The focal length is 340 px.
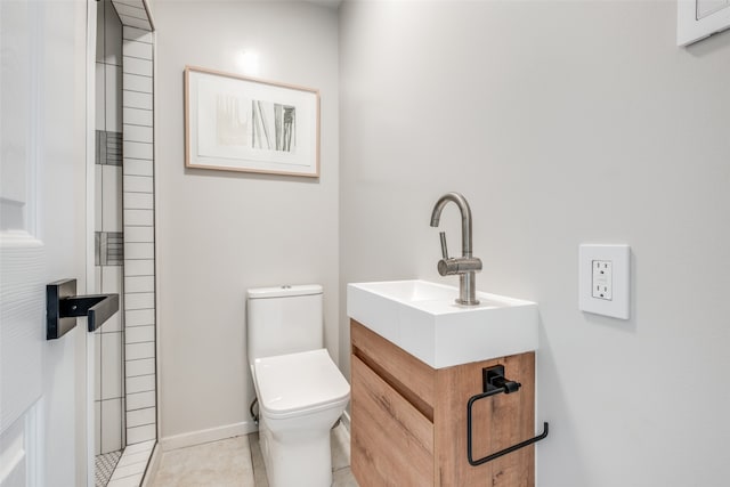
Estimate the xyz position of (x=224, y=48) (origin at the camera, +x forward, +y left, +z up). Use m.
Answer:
(1.79, 0.75, 1.04)

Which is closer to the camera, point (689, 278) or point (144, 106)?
point (689, 278)

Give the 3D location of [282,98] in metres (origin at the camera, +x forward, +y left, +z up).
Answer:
(1.91, 0.47, 0.82)

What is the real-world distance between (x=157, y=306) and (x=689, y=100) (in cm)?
194

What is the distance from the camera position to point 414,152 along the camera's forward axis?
124cm

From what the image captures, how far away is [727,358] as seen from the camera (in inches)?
18.2

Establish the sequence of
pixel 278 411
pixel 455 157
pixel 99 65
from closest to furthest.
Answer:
pixel 455 157
pixel 278 411
pixel 99 65

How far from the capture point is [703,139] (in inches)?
19.1

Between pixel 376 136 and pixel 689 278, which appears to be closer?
pixel 689 278

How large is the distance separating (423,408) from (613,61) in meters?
0.76

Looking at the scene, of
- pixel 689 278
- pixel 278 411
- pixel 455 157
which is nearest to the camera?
pixel 689 278

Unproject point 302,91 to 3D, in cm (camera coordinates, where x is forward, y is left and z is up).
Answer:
(195, 36, 88)

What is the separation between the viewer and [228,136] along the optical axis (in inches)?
70.6

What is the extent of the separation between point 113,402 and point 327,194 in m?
1.47

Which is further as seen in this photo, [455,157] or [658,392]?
[455,157]

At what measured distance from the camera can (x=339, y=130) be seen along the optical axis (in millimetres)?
2029

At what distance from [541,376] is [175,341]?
1685 millimetres

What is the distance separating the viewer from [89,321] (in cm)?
50

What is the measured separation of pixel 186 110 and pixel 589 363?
6.34ft

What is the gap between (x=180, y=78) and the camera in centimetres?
172

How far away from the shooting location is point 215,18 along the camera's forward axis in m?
1.77

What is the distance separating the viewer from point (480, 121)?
0.92 metres

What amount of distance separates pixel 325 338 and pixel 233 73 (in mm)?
1562
